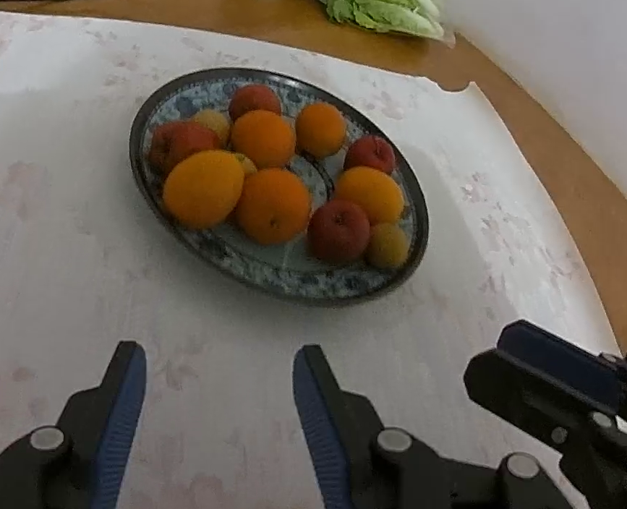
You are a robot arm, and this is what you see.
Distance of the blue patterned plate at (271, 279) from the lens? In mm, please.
The depth is 199 mm.
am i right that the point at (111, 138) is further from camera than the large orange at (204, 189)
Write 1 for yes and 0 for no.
1
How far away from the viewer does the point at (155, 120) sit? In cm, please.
Its depth is about 22.3 cm.
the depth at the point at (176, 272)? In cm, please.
19.3 cm from the camera.
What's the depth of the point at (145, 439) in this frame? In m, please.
I'd say 0.147 m.
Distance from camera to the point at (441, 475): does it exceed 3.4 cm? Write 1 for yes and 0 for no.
1
